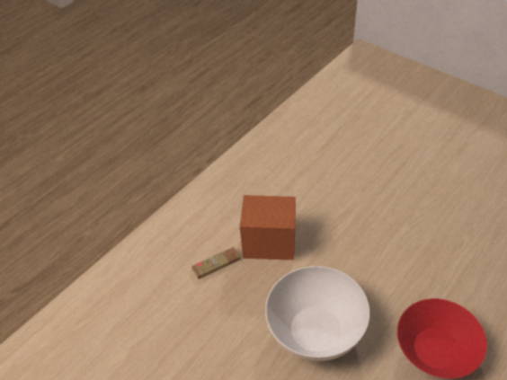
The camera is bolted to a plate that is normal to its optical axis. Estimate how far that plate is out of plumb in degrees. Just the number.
47
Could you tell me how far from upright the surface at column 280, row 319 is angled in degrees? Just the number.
41
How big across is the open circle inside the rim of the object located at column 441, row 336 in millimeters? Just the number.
116
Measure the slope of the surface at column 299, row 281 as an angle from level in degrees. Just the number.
64
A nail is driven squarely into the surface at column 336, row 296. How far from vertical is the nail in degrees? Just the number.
49
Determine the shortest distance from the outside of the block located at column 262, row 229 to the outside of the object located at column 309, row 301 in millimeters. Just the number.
56
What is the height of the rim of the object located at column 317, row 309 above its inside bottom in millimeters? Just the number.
54
